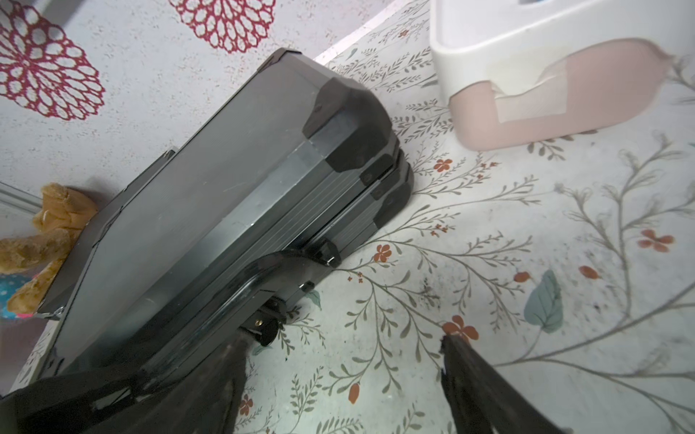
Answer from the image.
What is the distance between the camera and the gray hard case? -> 0.143 meters
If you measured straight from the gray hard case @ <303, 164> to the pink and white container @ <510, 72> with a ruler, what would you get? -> 0.129 meters
